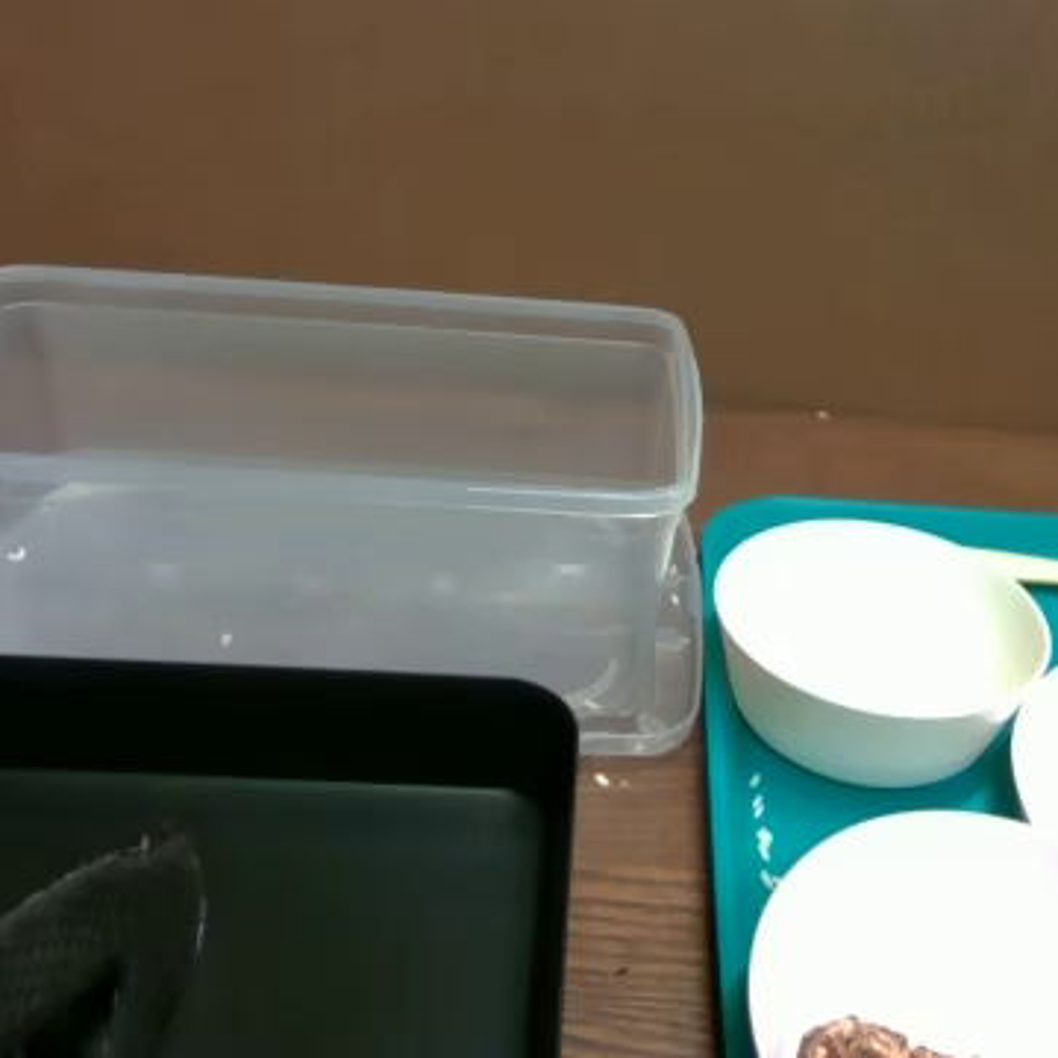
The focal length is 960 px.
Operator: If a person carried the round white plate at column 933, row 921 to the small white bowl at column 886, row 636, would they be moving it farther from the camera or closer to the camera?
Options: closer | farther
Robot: farther
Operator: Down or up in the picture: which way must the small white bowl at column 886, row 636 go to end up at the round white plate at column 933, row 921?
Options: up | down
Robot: down
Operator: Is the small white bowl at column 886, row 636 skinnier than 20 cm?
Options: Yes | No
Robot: Yes
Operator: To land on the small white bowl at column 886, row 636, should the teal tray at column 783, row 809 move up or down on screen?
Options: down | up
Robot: up
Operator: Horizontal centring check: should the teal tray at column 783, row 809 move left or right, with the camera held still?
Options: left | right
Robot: left
